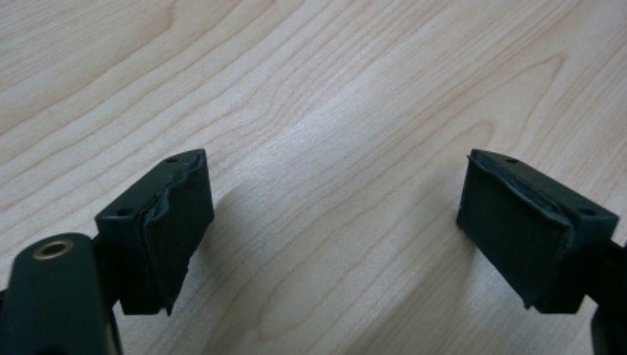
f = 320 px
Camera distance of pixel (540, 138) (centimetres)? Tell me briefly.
Around 11.6 cm.
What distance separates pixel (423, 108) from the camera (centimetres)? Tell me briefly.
Estimated at 12.1 cm.
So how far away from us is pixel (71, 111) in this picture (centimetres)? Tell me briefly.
I'd say 11.9 cm.
